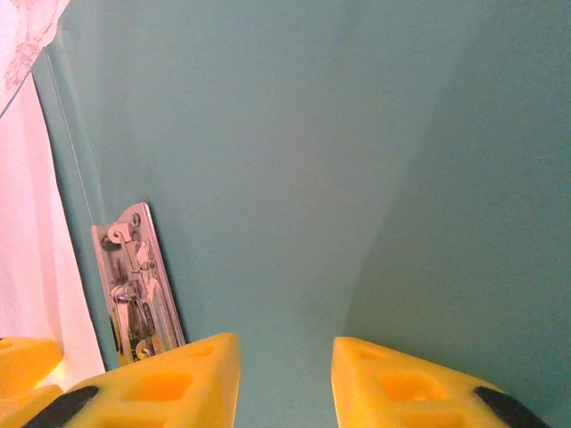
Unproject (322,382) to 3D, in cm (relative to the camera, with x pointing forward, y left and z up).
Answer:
(9.7, -1.0, -4.6)

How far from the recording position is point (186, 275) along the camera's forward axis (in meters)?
0.130

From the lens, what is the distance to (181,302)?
0.439 feet

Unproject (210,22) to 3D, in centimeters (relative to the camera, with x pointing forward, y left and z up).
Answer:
(11.1, 2.4, 6.2)

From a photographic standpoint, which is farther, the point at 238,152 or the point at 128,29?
the point at 128,29

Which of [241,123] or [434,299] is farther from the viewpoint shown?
[241,123]

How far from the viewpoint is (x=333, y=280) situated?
9.2 cm

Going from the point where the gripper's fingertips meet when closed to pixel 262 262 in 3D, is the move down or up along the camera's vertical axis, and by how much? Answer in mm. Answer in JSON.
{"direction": "up", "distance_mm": 22}

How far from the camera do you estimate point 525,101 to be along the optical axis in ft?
0.210

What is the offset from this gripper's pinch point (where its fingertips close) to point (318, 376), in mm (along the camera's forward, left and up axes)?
(5, -9, -9)

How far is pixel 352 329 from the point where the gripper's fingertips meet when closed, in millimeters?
18

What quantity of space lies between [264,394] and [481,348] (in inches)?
2.68

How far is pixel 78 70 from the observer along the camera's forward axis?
16.8 centimetres

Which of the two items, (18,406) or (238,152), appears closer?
(238,152)

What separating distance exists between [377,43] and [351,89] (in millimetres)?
11

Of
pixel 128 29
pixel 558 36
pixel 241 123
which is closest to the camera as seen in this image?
pixel 558 36

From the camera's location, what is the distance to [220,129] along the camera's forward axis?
11.2 centimetres

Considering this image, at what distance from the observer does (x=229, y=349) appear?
8.1 cm

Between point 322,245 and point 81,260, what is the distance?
150 mm

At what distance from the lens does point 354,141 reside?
8.5 centimetres

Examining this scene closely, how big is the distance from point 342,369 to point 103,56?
158mm

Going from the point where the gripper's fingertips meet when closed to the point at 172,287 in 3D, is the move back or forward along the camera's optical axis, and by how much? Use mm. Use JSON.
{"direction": "forward", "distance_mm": 43}

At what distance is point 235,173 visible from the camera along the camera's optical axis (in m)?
0.110

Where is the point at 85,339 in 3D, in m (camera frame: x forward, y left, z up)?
(0.192, 0.110, -0.068)

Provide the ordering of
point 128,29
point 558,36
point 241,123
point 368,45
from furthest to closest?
point 128,29 → point 241,123 → point 368,45 → point 558,36

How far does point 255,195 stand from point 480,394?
0.073 meters

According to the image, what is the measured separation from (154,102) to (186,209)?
0.044 metres
